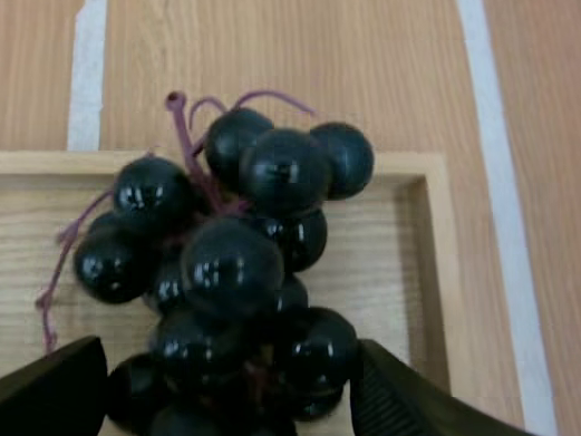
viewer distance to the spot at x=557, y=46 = 19.3 cm.
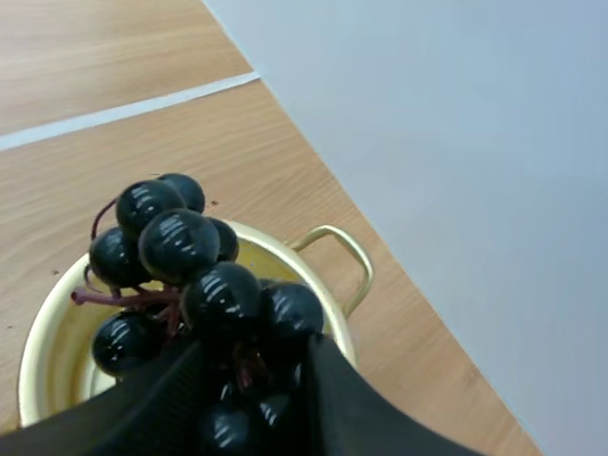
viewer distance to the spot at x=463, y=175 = 30.1 cm.
